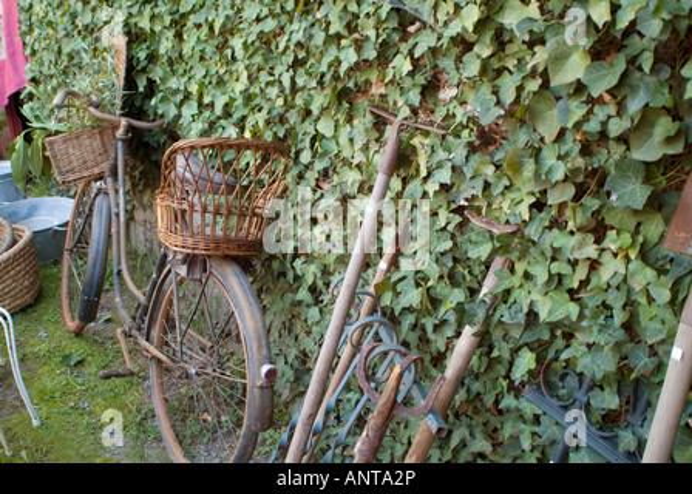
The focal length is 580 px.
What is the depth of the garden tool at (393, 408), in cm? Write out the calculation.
Opposite edges: (374, 342), (373, 460)
Physical size parallel to the image plane ~ 31.6 cm
Size in pixels = sqrt((374 - 373)**2 + (460 - 342)**2) = 118 px
Depth = focal length * physical size / size in pixels = 580 * 31.6 / 118 = 155.3 cm
